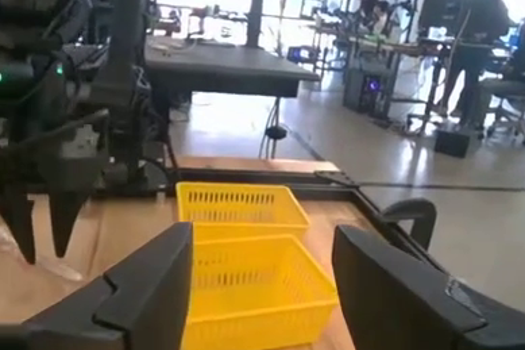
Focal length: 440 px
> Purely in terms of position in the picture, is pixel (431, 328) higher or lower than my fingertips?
In the picture, pixel (431, 328) appears lower than the fingertips.
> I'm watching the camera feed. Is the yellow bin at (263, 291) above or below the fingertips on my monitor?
The yellow bin at (263, 291) appears below the fingertips in the picture.
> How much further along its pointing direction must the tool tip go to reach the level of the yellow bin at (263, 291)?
29.7 centimeters ahead.
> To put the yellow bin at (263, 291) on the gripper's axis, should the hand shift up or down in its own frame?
It's down.
